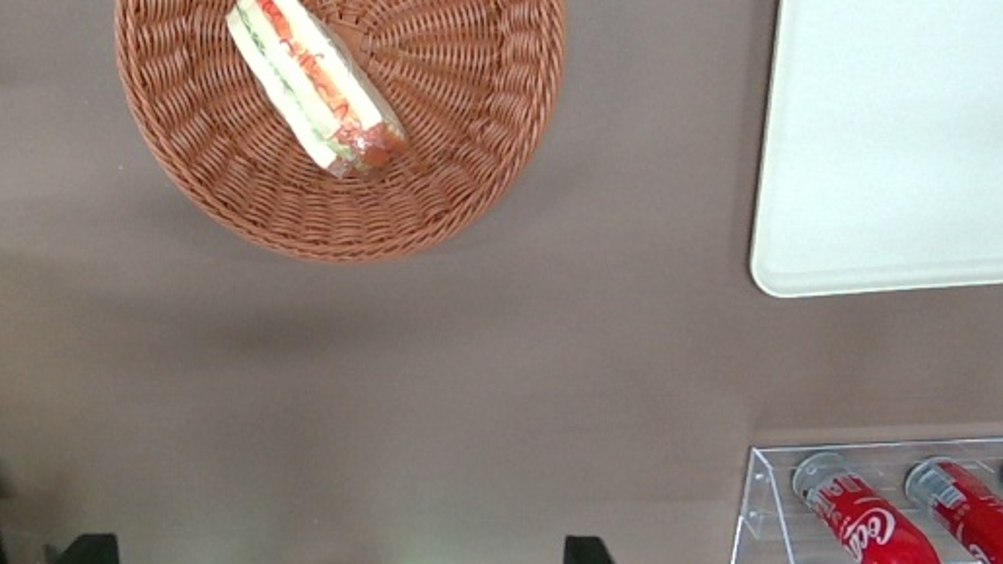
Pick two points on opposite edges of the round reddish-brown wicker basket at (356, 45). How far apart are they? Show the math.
Real size ≈ 29.0 cm
Endpoints: (117, 45), (562, 45)
Size in the image = 562 − 117 = 445 px
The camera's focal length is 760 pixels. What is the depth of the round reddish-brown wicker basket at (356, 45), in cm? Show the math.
Depth = focal length × real size ÷ size in the image = 760 × 29.0 ÷ 445 = 49.5 cm
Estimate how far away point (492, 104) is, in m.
0.54
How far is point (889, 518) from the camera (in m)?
0.59
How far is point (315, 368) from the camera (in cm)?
64.3
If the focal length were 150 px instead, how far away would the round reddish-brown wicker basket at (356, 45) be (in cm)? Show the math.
Depth = focal length × real size ÷ size in the image = 150 × 29.0 ÷ 445 = 9.8 cm
